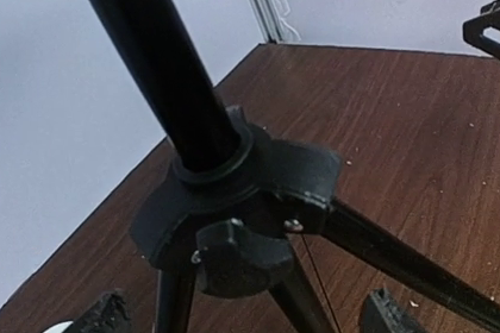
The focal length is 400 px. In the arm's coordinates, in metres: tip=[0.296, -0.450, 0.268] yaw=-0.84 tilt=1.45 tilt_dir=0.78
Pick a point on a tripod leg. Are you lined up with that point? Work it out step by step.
Tripod leg: pixel (350, 231)
Spot straight below the gripper: below the picture
Offset right in the picture ~ 0.031 m
Offset up in the picture ~ 0.024 m
Picture right, in the arm's axes = (cos(yaw), sin(yaw)) = (cos(-0.84), sin(-0.84)) = (0.667, -0.745)
Picture up, in the arm's axes = (-sin(yaw), cos(yaw)) = (0.745, 0.667)
Move = offset right * picture right + offset up * picture up = 0.031 * (0.667, -0.745) + 0.024 * (0.745, 0.667) = (0.039, -0.007) m
New position = tip + move = (0.296, -0.450) + (0.039, -0.007) = (0.335, -0.457) m
Distance to move = sqrt(0.039**2 + (-0.007)**2) = 0.040 m
Lined up (within 0.02 m)? 0.040 >= 0.02, so no
